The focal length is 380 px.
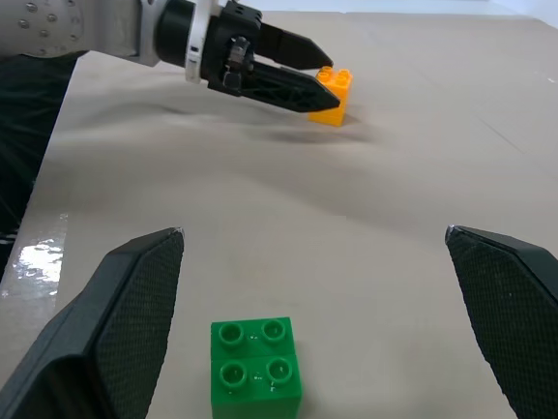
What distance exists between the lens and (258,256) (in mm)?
218

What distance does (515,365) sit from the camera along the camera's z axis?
0.07 metres

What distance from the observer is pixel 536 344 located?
0.224 ft

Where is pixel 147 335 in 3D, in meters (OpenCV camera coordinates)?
(-0.026, 0.025, 0.076)

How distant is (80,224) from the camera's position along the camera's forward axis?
23.4 cm

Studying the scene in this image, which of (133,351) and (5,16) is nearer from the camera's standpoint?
(133,351)

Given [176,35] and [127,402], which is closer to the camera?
[127,402]

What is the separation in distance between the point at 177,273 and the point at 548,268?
0.268ft

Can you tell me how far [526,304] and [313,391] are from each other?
0.12 meters

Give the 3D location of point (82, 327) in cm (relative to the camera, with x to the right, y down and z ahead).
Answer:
(-3.1, 1.9, 6.1)

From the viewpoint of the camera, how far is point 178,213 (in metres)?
0.24

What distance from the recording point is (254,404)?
0.443 ft

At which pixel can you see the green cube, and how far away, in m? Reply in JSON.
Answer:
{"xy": [255, 374], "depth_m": 0.139}

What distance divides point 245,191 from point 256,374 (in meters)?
0.14

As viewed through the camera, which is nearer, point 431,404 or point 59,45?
point 431,404

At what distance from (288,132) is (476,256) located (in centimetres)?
24.7

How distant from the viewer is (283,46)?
0.32 m

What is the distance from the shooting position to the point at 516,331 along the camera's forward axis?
73 millimetres
